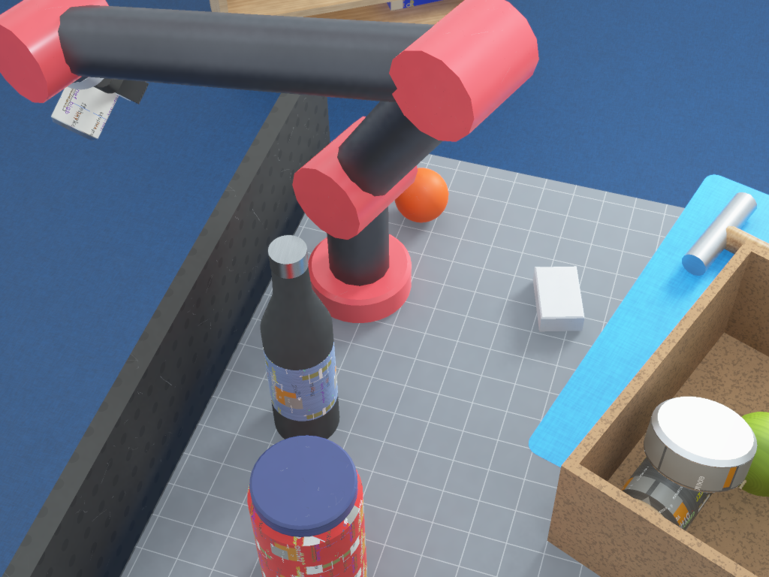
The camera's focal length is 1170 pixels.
> Need depth of the bottle at (298, 347) from the camera. Roughly is fine. Say it as you would aloud.
Thirty-seven inches.
> Distance between the can at (700, 444) and the surface at (198, 1) please
Roughly is fine. Say it as you would aloud.
Ninety inches.
> Next: the jar at (308, 510) or the hammer at (722, 235), which is closer to the camera?
The jar.
> Quick sanity check: the can at (700, 444) more than 85 inches out from the camera? (yes/no)
No.
> Measure the jar at (308, 510) to the bottle at (298, 347), straight line. Roughly is fine. Say it as you would aloud.
Six inches.
> Which is more close to camera, the surface at (268, 292) or the surface at (198, 1)?
The surface at (268, 292).
